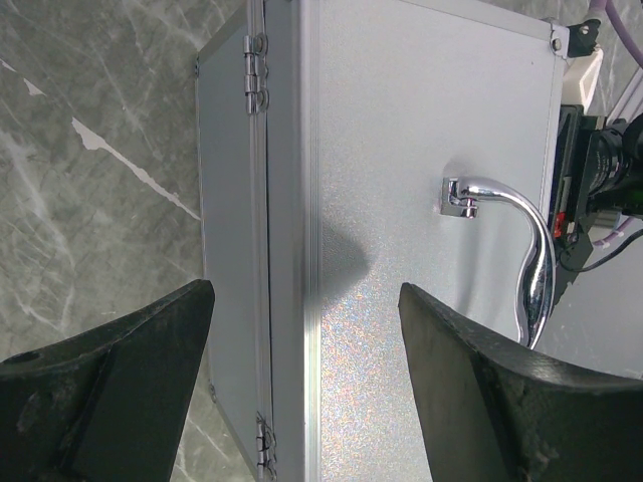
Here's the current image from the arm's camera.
<question>Which object lies further away from the lens, the point at <360, 429> or the point at <95, 377>? Reply in plain English.</question>
<answer>Between the point at <360, 429> and the point at <95, 377>, the more distant from the lens is the point at <360, 429>.</answer>
<question>How far does the point at <628, 305> lie from the point of view of this shot in mm? Reply in plain English.</question>
<answer>Looking through the camera, the point at <628, 305> is about 661 mm away.</answer>
<question>What distance is the point at <430, 98> from the camera at in mm? Reply in plain English.</question>
<answer>The distance from the camera to the point at <430, 98> is 164 mm.</answer>
<question>Estimate the distance from the camera to the point at <78, 201>. In mm, please. Reply in plain English.</question>
<answer>As far as I can tell, the point at <78, 201> is 244 mm from the camera.</answer>
